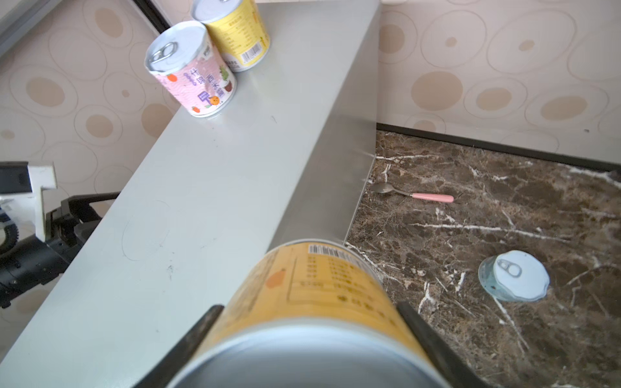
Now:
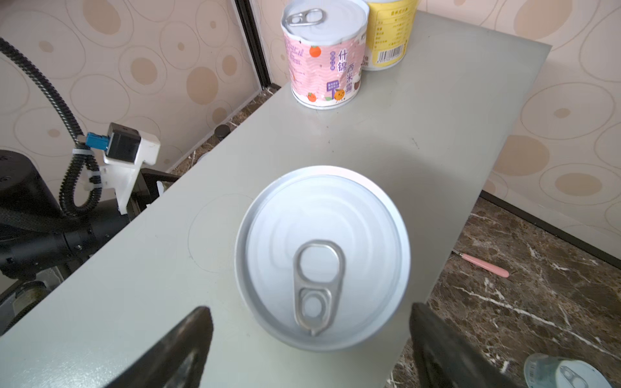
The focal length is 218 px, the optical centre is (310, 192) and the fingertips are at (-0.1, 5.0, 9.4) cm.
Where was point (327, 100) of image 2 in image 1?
[208, 107]
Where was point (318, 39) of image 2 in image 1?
[171, 68]
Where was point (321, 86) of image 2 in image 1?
[196, 99]
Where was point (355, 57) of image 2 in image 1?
[209, 69]
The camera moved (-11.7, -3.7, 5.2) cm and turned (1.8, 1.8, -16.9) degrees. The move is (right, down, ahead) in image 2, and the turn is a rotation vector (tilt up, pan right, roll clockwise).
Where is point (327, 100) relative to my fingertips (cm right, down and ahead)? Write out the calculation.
In image 1: (208, 107)
Lens distortion: small
Corrected for the turn = (208, 107) rotated by (-1.8, -1.8, 16.9) degrees = (229, 87)
Parallax in x = 229 − 327 = -98 px
Pixels from centre = 229 − 310 = -81 px
Depth = (focal length × move right − pixels from centre × move ahead) ÷ parallax = (218 × (-11.7) − (-81) × 5.2) ÷ (-98) = (-2550.6 − (-421.2)) ÷ (-98) = -2129.4 ÷ (-98) = 21.7 cm
Right of the camera ≈ 1.8 cm
Down from the camera ≈ -8.6 cm
From the fingertips = (right, down, depth) − fingertips = (1.8, -8.6, 21.7) − (-0.1, 5.0, 9.4) = (1.9, -13.6, 12.3) cm
Is that point where the fingertips would close? no
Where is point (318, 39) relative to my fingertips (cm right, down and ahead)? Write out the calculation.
In image 1: (171, 68)
Lens distortion: small
Corrected for the turn = (171, 68) rotated by (-1.8, -1.8, 16.9) degrees = (206, 39)
Parallax in x = 206 − 318 = -112 px
Pixels from centre = 206 − 310 = -104 px
Depth = (focal length × move right − pixels from centre × move ahead) ÷ parallax = (218 × (-11.7) − (-104) × 5.2) ÷ (-112) = (-2550.6 − (-540.8)) ÷ (-112) = -2009.8 ÷ (-112) = 17.9 cm
Right of the camera ≈ 0.7 cm
Down from the camera ≈ -11.8 cm
From the fingertips = (right, down, depth) − fingertips = (0.7, -11.8, 17.9) − (-0.1, 5.0, 9.4) = (0.8, -16.8, 8.5) cm
Is that point where the fingertips would close? no
